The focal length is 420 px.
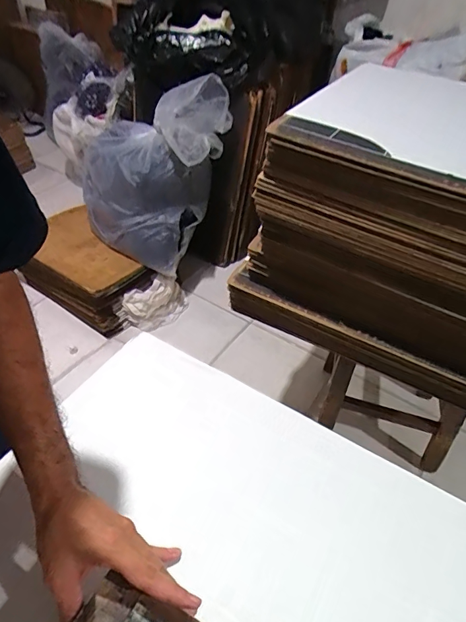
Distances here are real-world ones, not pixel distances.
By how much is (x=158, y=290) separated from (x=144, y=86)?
0.824m

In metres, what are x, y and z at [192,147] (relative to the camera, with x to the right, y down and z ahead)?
(-0.155, -0.622, 1.607)

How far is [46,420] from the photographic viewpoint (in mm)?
405

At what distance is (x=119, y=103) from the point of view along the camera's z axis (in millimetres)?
2211

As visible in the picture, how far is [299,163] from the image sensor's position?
751mm

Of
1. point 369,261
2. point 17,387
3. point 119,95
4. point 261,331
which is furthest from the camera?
point 119,95

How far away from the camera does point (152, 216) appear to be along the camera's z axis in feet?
5.527

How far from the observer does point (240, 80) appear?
1.627 metres

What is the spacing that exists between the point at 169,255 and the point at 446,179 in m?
1.197

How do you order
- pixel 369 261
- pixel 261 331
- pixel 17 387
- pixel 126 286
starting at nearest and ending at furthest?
pixel 17 387 → pixel 369 261 → pixel 126 286 → pixel 261 331

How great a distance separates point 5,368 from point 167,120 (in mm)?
1398

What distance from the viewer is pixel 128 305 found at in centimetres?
170.3

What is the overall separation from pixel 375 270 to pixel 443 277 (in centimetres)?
11.5

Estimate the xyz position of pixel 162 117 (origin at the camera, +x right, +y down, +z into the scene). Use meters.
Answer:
(-0.261, -0.716, 1.566)

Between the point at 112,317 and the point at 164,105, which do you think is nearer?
the point at 164,105

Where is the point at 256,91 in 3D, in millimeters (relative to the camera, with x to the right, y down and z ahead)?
(92, -864, 1662)

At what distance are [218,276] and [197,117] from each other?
0.685m

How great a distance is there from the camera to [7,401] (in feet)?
1.299

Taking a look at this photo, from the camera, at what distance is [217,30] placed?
1.676m

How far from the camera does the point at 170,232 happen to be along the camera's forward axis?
5.566ft

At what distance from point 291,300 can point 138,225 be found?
3.107 feet

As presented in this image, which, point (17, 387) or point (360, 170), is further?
point (360, 170)
